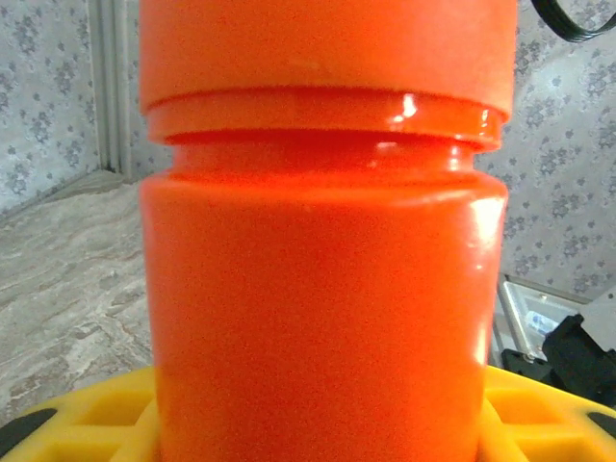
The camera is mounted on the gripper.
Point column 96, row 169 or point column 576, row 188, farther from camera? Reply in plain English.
The farther one is point column 96, row 169.
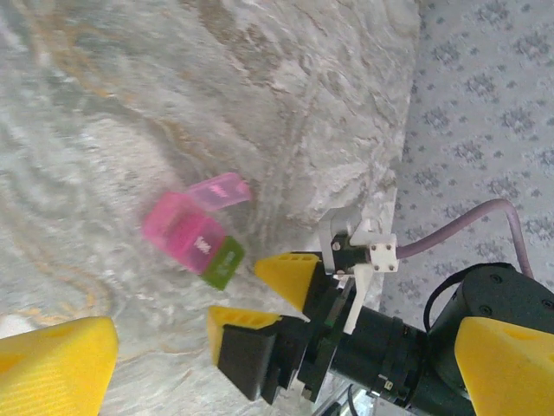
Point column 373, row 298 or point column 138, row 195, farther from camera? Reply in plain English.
The farther one is point column 373, row 298.
